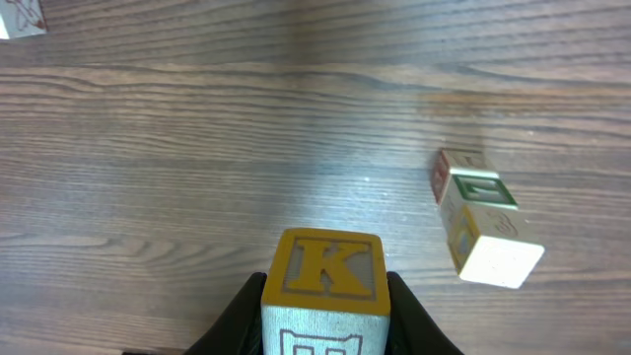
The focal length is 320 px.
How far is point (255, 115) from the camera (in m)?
0.23
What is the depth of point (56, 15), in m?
0.20
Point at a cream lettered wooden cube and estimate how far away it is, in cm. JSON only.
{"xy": [467, 163], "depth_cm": 20.6}
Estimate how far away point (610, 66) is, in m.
0.18
